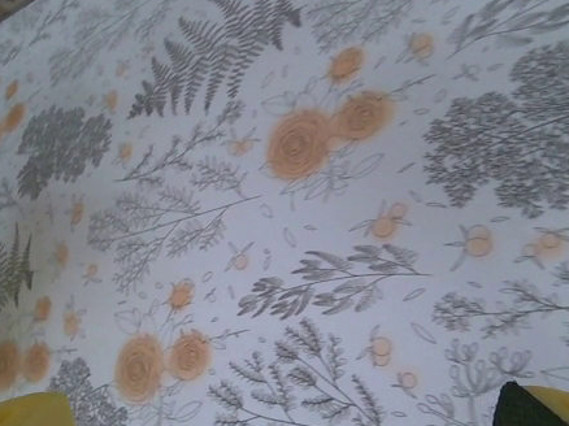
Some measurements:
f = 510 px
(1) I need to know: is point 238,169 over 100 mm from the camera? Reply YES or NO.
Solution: YES
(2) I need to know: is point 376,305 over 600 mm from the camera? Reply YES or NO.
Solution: NO
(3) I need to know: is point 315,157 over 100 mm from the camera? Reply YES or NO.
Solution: YES
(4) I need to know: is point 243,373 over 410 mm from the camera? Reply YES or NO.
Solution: NO
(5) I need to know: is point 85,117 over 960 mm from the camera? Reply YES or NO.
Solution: NO
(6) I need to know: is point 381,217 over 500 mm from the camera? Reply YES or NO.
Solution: NO
